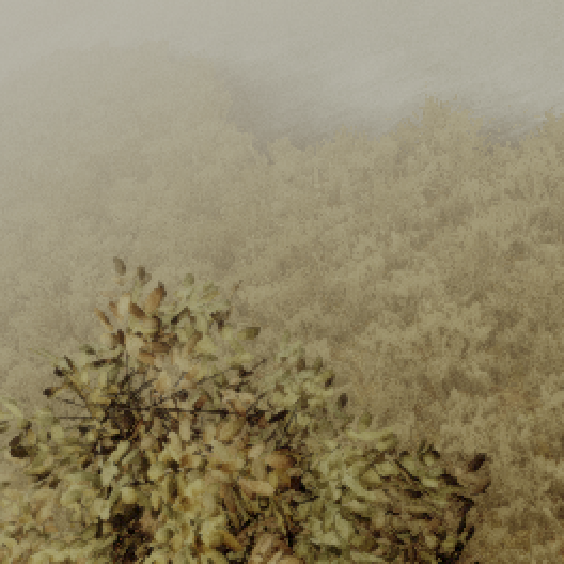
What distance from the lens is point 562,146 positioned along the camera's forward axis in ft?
28.3

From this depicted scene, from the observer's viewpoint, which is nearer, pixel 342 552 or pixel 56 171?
pixel 342 552

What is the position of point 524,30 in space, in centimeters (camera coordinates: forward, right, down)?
(1368, 403, -410)

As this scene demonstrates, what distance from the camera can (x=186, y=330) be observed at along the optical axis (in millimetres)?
3573

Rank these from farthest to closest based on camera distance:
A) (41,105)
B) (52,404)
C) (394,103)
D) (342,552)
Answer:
(41,105), (394,103), (52,404), (342,552)

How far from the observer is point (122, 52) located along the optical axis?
26068mm

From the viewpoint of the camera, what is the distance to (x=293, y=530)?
3.68 meters

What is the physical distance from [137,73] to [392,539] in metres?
18.8

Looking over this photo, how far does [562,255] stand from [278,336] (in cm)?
270

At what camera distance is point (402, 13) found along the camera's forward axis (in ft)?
57.7

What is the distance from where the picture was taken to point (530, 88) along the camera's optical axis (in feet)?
37.1

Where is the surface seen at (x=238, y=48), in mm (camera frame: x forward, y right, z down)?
(20980, -1413, -6300)

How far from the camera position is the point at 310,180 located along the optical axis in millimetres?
10524

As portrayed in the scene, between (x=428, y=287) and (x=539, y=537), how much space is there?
9.43 feet

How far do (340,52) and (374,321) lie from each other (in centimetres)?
1079

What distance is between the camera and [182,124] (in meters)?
14.8

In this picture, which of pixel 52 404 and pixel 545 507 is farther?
pixel 52 404

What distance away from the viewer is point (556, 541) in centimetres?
426

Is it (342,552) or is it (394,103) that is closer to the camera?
(342,552)

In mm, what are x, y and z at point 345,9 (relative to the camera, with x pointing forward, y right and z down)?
(20096, 1432, -6794)

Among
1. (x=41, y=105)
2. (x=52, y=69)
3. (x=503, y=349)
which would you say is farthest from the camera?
(x=52, y=69)

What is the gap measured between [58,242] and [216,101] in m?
5.80

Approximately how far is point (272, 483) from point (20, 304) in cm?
860
